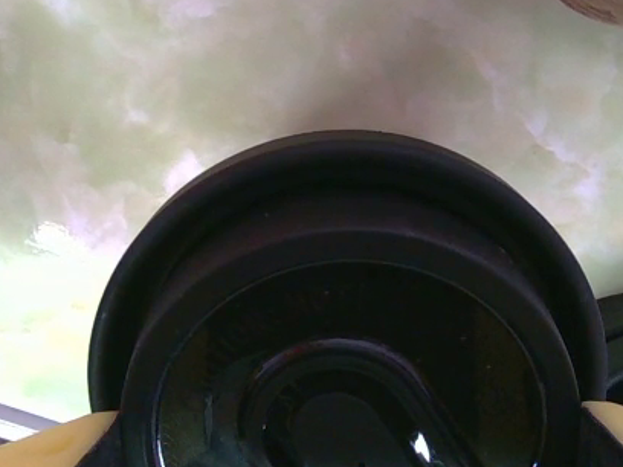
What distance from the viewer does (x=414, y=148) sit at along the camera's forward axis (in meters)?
0.095

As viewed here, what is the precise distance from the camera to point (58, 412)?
0.826 ft

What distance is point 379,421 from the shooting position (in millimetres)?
91

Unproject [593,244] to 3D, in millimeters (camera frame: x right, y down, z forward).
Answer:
(105, 4, 217)

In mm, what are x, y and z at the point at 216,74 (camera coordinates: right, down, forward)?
(-33, -56, 207)

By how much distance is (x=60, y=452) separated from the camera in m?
0.080

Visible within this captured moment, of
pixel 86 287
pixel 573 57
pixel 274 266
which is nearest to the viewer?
pixel 274 266

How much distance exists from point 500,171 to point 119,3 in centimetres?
14.5

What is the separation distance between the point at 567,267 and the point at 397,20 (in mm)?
129

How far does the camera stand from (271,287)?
8.7 centimetres

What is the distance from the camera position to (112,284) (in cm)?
10.1

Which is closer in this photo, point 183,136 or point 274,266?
point 274,266

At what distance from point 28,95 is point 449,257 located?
0.186 meters

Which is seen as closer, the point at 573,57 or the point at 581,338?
the point at 581,338

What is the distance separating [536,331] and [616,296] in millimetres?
159

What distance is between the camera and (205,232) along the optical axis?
98mm

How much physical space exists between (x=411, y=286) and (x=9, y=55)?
0.610 ft

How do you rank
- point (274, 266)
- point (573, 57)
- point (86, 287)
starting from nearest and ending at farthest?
point (274, 266) < point (573, 57) < point (86, 287)

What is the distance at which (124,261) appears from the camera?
101mm

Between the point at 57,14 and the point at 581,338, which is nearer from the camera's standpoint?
the point at 581,338

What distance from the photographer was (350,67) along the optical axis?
0.204 metres

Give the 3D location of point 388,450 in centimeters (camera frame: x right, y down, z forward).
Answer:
(1.2, 3.4, 9.3)
